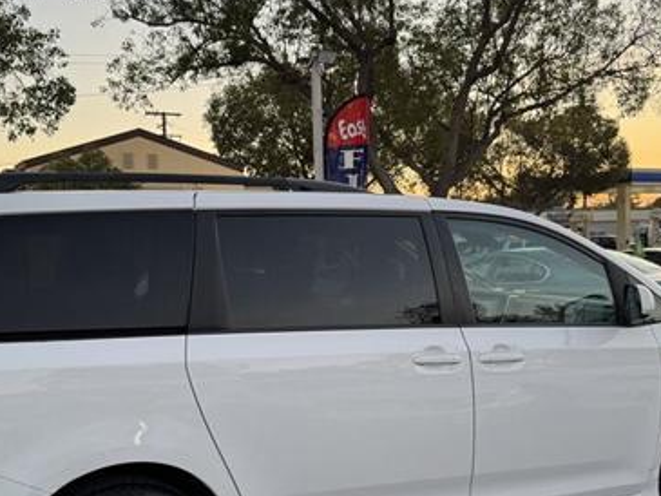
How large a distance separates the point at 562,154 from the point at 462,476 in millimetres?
42480

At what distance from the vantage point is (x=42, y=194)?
330cm

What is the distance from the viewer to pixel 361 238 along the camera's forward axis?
3.80 m

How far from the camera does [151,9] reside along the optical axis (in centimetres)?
1756

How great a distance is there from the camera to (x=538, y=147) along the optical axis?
4093cm

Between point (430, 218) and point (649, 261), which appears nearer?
point (430, 218)

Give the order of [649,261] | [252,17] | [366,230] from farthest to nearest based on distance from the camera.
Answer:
1. [252,17]
2. [649,261]
3. [366,230]

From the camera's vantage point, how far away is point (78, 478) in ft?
9.80

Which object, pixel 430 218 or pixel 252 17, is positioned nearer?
pixel 430 218

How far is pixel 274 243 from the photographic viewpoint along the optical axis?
11.8ft

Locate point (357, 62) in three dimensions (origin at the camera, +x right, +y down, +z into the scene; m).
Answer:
(0.54, -3.77, 18.74)

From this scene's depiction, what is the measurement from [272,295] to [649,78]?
17.5m

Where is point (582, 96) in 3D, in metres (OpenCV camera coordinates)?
(5.46, -3.27, 20.24)

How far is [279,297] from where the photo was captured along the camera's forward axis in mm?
3511

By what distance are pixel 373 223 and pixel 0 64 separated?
416 inches

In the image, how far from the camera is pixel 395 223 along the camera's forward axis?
390cm

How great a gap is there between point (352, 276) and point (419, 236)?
40cm

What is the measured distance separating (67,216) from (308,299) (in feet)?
3.21

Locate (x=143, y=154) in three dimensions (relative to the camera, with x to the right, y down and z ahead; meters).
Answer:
(-10.22, -5.09, 49.27)

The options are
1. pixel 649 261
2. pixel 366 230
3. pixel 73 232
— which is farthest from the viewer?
pixel 649 261

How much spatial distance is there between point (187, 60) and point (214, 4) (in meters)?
1.31

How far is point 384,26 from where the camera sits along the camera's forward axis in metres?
18.1

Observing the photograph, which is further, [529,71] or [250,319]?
[529,71]
